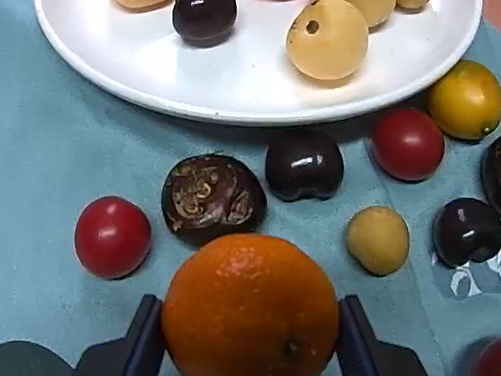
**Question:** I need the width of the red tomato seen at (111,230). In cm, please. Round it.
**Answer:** About 3cm.

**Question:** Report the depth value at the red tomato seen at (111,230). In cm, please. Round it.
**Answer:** The depth is 17cm.

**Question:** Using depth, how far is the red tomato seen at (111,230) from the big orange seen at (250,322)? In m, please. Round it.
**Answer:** Close to 0.09m.

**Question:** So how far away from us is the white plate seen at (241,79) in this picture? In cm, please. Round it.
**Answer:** The camera is 22cm from the white plate seen at (241,79).

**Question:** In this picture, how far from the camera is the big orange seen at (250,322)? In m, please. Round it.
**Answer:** The depth is 0.10m.

